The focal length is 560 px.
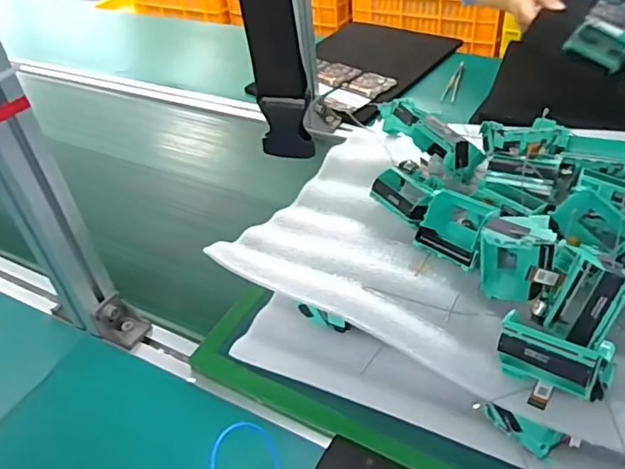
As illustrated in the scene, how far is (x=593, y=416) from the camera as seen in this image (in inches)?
14.98

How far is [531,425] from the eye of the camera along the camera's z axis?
16.48 inches

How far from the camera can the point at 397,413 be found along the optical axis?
0.468 m

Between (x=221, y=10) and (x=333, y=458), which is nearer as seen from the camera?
(x=333, y=458)

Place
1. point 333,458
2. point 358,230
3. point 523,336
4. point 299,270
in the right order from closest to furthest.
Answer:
1. point 523,336
2. point 333,458
3. point 299,270
4. point 358,230

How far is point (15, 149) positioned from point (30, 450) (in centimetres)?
45.2

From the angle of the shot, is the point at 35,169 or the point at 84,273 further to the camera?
the point at 84,273

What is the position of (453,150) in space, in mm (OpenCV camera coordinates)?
(140, -84, 557)

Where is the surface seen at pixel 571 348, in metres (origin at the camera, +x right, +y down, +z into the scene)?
(0.169, 0.074, 0.365)

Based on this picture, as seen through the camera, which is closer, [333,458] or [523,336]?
[523,336]

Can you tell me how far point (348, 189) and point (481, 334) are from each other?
257mm

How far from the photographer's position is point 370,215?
60.7 cm

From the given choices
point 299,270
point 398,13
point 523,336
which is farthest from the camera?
point 398,13

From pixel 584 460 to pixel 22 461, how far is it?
658mm

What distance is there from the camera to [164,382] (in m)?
0.731

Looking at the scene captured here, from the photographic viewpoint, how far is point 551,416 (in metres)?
0.392

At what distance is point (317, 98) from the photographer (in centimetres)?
88.0

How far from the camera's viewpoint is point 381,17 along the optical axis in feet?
5.689

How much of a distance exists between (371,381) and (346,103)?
0.532m

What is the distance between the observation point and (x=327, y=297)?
19.13 inches

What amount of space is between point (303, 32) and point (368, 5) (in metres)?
1.064

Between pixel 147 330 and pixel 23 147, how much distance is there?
0.744ft

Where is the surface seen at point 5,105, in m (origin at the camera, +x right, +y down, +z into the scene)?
(-0.234, -0.098, 0.426)
